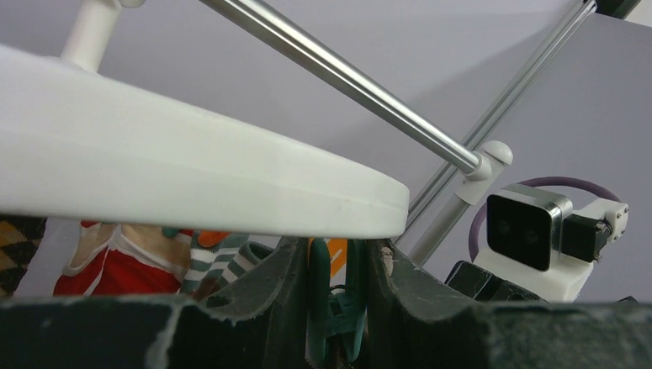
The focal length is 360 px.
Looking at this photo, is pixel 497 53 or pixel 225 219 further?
pixel 497 53

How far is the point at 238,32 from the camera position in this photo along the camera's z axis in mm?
488

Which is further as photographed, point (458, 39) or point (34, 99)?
point (458, 39)

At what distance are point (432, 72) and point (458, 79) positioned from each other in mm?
71

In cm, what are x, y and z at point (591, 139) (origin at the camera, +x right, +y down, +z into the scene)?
(49.0, -8.4, 64.4)

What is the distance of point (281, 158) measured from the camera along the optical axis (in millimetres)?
72

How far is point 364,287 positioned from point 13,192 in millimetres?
95

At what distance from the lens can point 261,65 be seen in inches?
20.69

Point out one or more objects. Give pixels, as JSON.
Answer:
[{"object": "hanger", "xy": [191, 184]}]

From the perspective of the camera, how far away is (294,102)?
58.2cm

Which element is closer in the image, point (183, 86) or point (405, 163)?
point (183, 86)

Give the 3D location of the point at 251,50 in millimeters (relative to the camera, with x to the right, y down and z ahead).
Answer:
(-103, -186, 509)

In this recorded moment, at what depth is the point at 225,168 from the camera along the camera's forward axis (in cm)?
6.6

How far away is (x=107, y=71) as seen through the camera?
450 mm

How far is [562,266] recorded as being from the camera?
0.20m

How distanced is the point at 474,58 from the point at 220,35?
1.542 ft

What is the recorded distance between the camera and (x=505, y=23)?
2.187 ft

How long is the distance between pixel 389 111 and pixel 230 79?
324 millimetres
